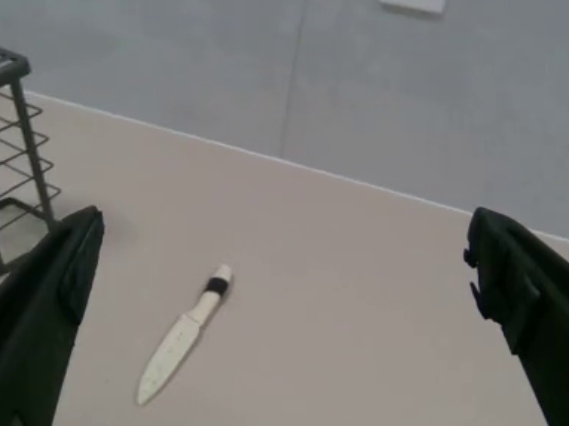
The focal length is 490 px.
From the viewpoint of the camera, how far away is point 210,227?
0.603 metres

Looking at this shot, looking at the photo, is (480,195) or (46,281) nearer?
(46,281)

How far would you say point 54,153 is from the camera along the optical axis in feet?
2.313

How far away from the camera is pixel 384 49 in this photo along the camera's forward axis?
734 mm

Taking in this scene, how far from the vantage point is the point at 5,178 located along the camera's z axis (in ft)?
2.080

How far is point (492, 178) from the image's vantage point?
77.9 centimetres

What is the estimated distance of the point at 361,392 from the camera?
440 mm

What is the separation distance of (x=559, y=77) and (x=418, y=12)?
0.688 ft

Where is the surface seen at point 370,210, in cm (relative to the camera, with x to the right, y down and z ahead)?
(11.9, -0.3, 69.1)

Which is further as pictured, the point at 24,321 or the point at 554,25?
the point at 554,25

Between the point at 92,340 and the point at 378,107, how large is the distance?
1.805ft

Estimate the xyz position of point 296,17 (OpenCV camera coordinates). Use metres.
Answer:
(0.016, -0.297, 0.748)

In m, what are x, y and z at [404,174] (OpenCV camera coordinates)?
(0.196, -0.063, 0.816)

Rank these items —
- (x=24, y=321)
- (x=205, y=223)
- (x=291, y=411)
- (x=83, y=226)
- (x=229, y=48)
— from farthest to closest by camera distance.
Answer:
(x=229, y=48), (x=205, y=223), (x=291, y=411), (x=83, y=226), (x=24, y=321)

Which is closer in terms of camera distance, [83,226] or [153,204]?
[83,226]

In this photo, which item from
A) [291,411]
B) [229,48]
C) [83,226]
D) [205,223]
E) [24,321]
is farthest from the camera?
[229,48]

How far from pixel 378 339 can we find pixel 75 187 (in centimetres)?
43.6

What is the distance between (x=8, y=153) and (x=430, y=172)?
2.136 feet

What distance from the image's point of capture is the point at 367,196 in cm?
72.0

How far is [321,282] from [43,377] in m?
0.479

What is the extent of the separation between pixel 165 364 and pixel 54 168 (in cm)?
38.6

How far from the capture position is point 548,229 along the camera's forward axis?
0.786m

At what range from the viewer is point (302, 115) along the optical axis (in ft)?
2.704
